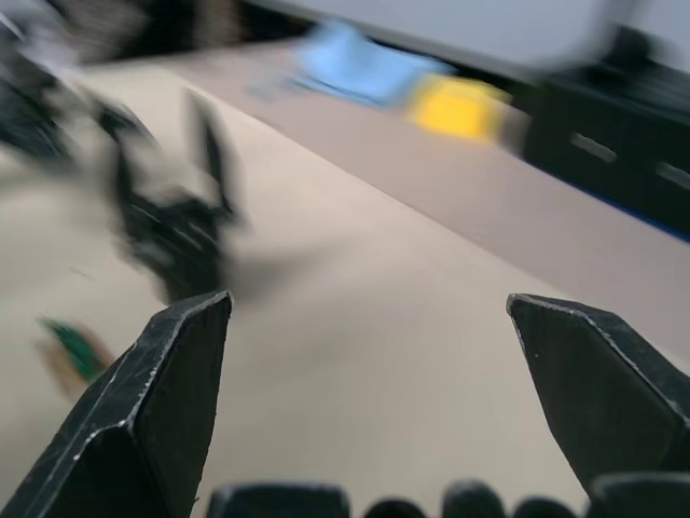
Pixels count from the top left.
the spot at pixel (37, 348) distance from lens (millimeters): 248
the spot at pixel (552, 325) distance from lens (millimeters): 85
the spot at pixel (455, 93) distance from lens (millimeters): 547
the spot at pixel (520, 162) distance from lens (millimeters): 501
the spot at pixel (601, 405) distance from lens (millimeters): 71
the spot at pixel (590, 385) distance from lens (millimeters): 74
